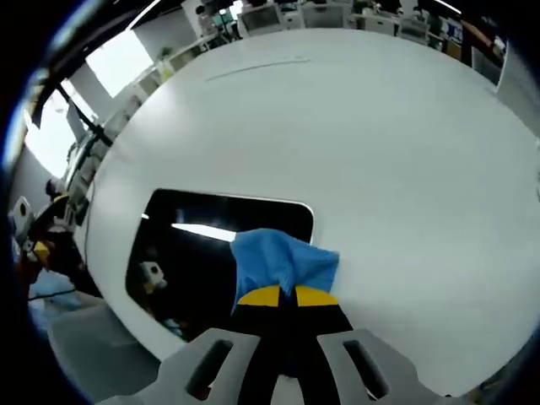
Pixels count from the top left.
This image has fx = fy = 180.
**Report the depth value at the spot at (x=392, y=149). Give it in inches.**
6 in

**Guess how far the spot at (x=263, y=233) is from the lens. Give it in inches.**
5 in

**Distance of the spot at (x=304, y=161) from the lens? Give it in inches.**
7 in

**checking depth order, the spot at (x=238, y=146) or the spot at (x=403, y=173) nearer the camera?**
the spot at (x=403, y=173)

